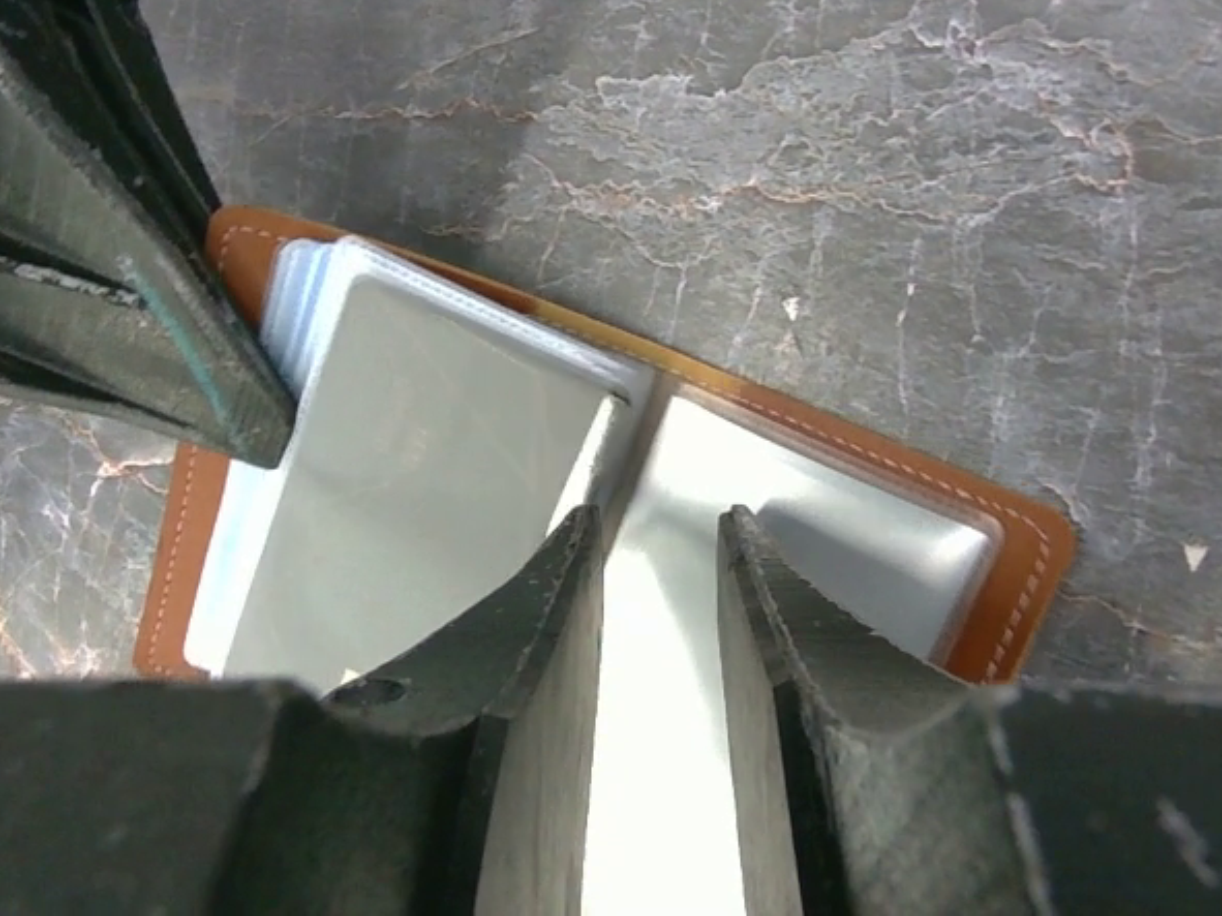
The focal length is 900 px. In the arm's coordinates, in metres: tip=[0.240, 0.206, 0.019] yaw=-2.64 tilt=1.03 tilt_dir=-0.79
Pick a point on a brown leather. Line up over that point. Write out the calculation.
Brown leather: at (245, 234)
Going straight down, the gripper lands at: (685, 521)
Offset right in the picture ~ -0.068 m
Offset up in the picture ~ 0.051 m
Picture right, in the arm's axes = (cos(yaw), sin(yaw)) = (cos(-2.64), sin(-2.64)) = (-0.877, -0.481)
Picture up, in the arm's axes = (-sin(yaw), cos(yaw)) = (0.481, -0.877)
Move = offset right * picture right + offset up * picture up = -0.068 * (-0.877, -0.481) + 0.051 * (0.481, -0.877) = (0.084, -0.012) m
Target = tip + move = (0.240, 0.206) + (0.084, -0.012) = (0.324, 0.194) m
Distance to move = sqrt(0.084**2 + (-0.012)**2) = 0.085 m
Lined up to begin with (within 0.02 m)? 0.085 >= 0.02, so no
